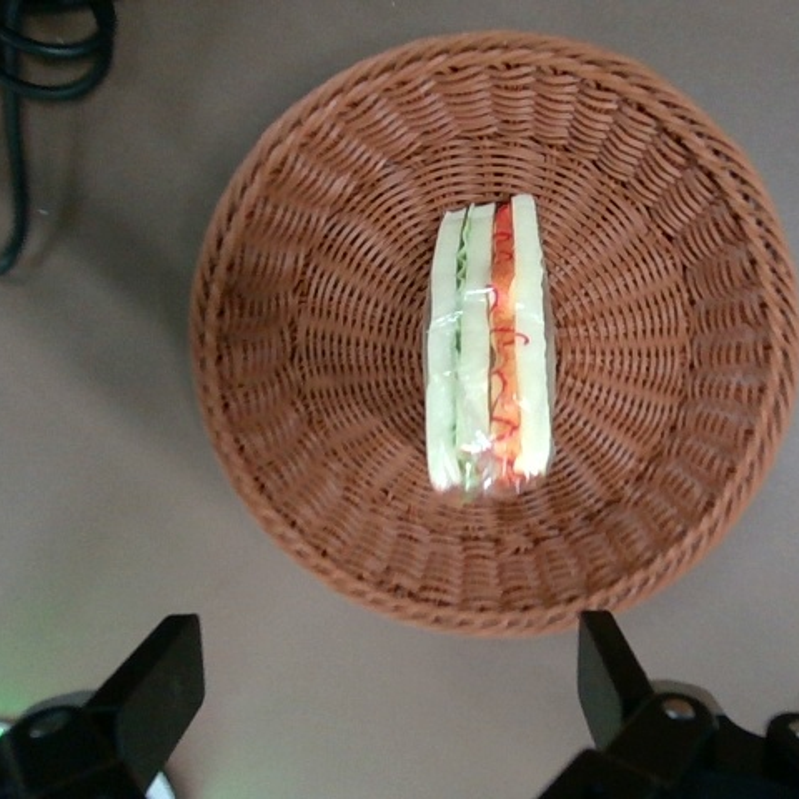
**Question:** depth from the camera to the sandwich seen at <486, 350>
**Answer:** Approx. 27.0 centimetres

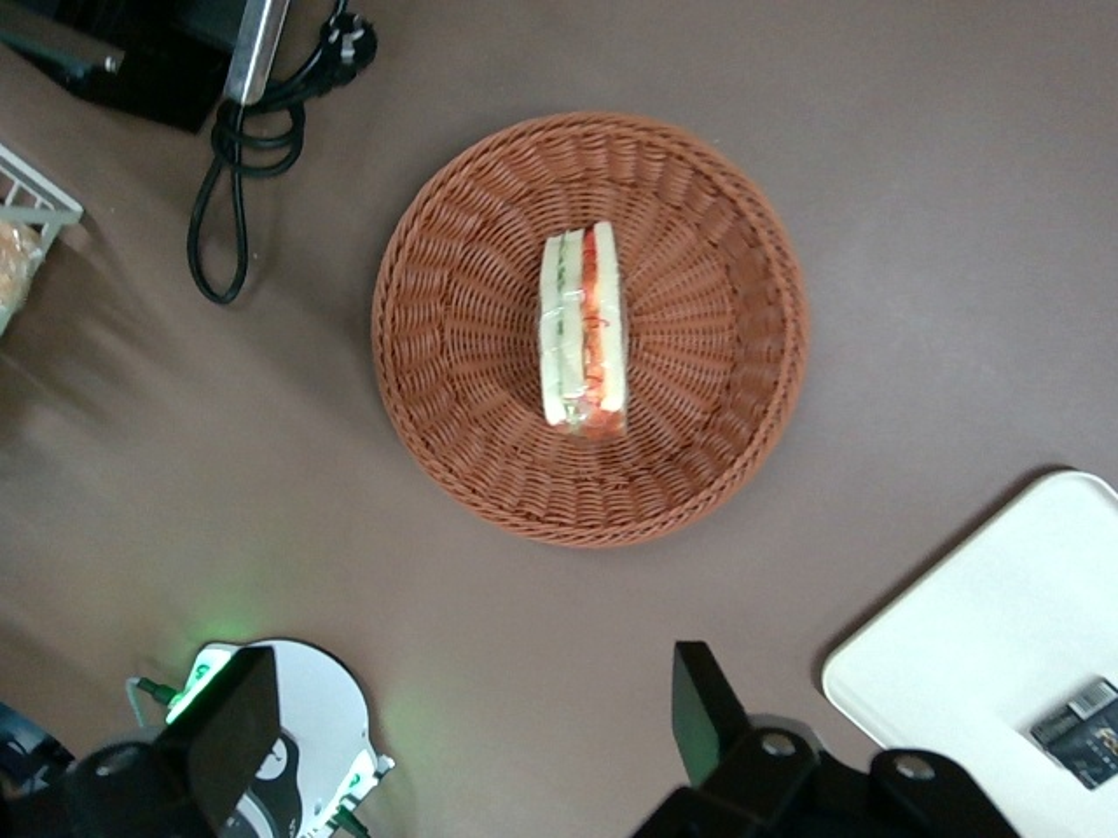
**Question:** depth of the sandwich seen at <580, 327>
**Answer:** Approx. 41.9 centimetres

